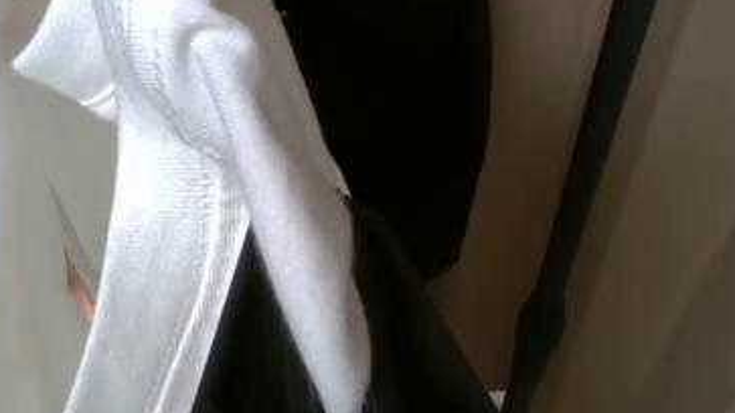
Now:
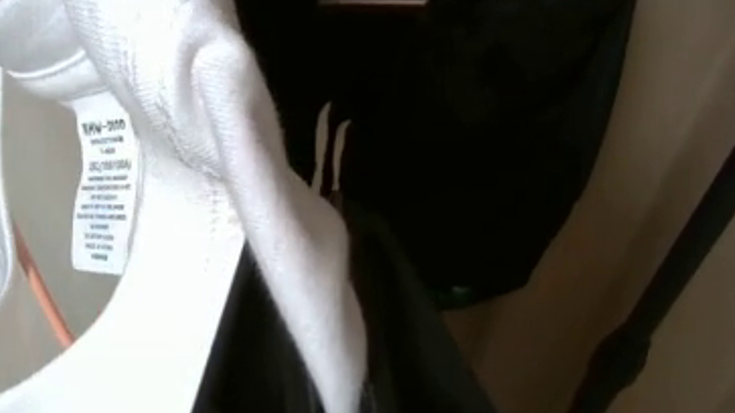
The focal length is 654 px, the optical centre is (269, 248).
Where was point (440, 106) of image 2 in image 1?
[329, 110]
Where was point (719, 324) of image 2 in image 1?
[653, 257]
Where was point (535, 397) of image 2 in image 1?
[504, 361]
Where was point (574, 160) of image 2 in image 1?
[470, 135]
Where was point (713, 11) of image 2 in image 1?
out of view
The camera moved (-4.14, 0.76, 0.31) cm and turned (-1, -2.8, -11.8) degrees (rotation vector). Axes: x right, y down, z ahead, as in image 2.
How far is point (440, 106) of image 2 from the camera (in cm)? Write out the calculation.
In image 1: (329, 110)
Lens distortion: small
Corrected for the turn = (329, 110) rotated by (1, 2.8, 11.8) degrees = (390, 116)
Disparity in x = 390 - 440 = -50 px
Pixels from centre = 390 - 269 = 121 px
Depth = (focal length × move right - pixels from centre × move ahead) / disparity = (654 × (-4.14) - 121 × 0.31) / (-50) = (-2707.56 - 37.51) / (-50) = -2745.07 / (-50) = 54.9 cm
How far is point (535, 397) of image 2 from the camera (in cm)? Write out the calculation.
In image 1: (504, 361)
Lens distortion: small
Corrected for the turn = (504, 361) rotated by (1, 2.8, 11.8) degrees = (512, 401)
Disparity in x = 512 - 535 = -23 px
Pixels from centre = 512 - 269 = 243 px
Depth = (focal length × move right - pixels from centre × move ahead) / disparity = (654 × (-4.14) - 243 × 0.31) / (-23) = (-2707.56 - 75.33) / (-23) = -2782.89 / (-23) = 121.0 cm
